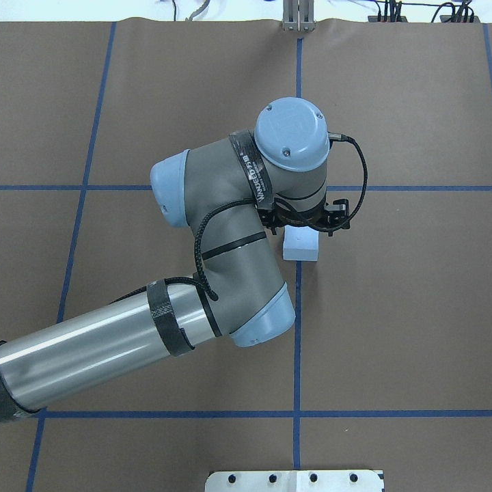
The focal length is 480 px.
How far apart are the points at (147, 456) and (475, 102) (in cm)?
88.4
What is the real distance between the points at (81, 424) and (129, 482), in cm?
11.7
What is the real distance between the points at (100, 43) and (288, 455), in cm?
90.5
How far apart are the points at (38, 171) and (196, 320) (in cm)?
61.3
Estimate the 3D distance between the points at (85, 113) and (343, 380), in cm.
71.7
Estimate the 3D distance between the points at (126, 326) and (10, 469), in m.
0.45
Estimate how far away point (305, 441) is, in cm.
74.2
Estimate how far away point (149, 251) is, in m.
0.85
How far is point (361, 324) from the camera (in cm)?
81.0
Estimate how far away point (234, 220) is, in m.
0.50
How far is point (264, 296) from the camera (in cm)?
50.2
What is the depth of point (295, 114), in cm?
48.6
